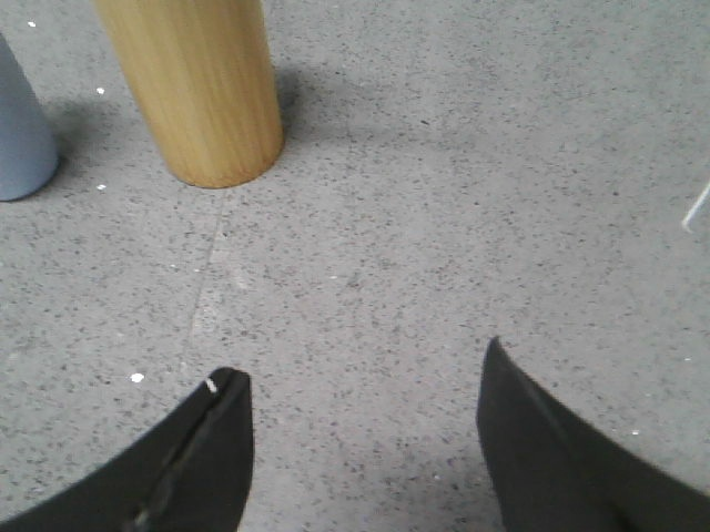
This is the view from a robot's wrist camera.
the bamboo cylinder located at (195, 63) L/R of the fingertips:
Left.
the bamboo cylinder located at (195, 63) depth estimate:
26.6 cm.
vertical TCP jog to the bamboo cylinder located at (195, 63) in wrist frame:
6.3 cm up.
